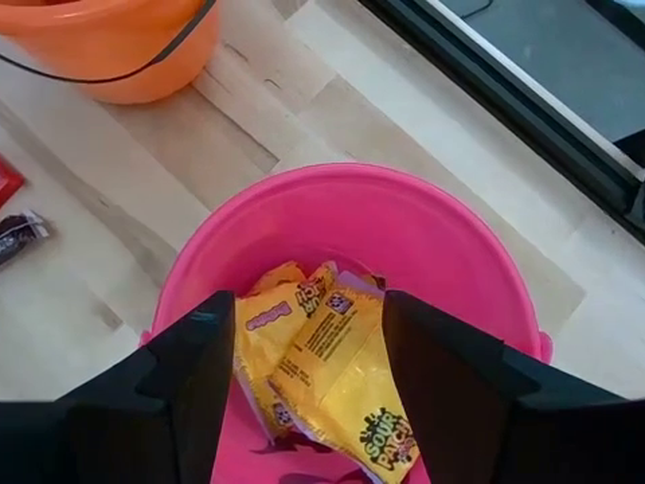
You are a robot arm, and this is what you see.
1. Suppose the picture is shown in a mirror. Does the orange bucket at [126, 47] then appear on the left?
no
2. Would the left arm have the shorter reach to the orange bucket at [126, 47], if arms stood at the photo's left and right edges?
yes
